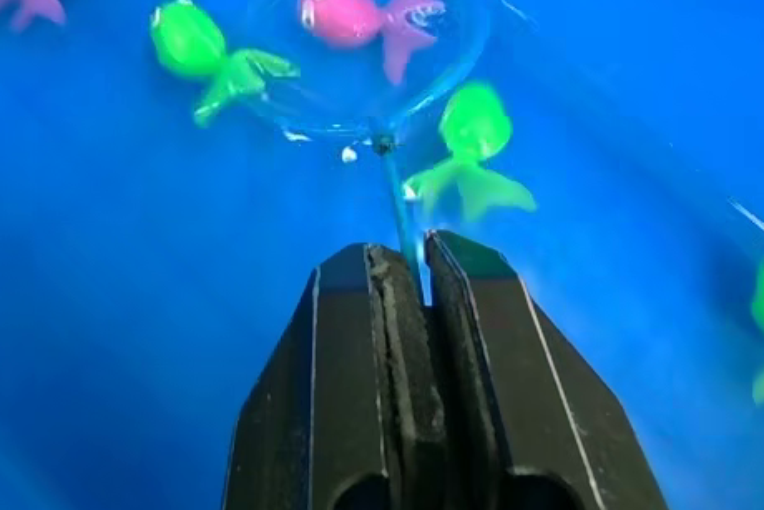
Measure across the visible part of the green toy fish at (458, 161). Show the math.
Actual size ≈ 2.7 cm
Endpoints: (444, 112), (476, 218)
Size in pixels = √((476 − 444)² + (218 − 112)²) = 111 px
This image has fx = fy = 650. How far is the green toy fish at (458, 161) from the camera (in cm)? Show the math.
Distance = focal length × actual size / size in pixels = 650 × 2.7 / 111 = 15.8 cm
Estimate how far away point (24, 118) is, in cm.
15.8
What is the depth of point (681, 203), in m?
0.167
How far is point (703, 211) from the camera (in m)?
0.167
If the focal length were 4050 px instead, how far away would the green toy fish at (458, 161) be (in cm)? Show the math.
Distance = focal length × actual size / size in pixels = 4050 × 2.7 / 111 = 98.5 cm
